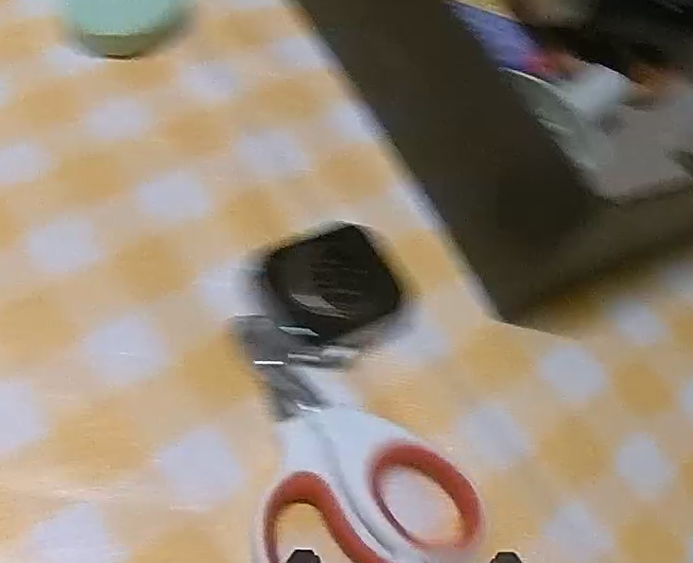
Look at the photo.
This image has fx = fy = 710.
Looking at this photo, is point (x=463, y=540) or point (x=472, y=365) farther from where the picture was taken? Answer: Comparing point (x=463, y=540) with point (x=472, y=365), the object at greater depth is point (x=472, y=365).
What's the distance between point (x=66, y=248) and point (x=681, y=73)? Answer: Measured point to point, point (x=66, y=248) and point (x=681, y=73) are 304 mm apart.
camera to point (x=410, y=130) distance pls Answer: The distance from the camera to point (x=410, y=130) is 235 mm.
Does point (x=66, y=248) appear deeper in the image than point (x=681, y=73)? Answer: No
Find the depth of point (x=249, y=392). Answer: Along the camera's viewing axis, point (x=249, y=392) is 191 mm out.
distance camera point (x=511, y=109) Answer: Point (x=511, y=109) has a depth from the camera of 188 mm.
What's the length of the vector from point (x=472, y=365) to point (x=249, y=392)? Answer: Between point (x=472, y=365) and point (x=249, y=392), the distance is 70 mm.
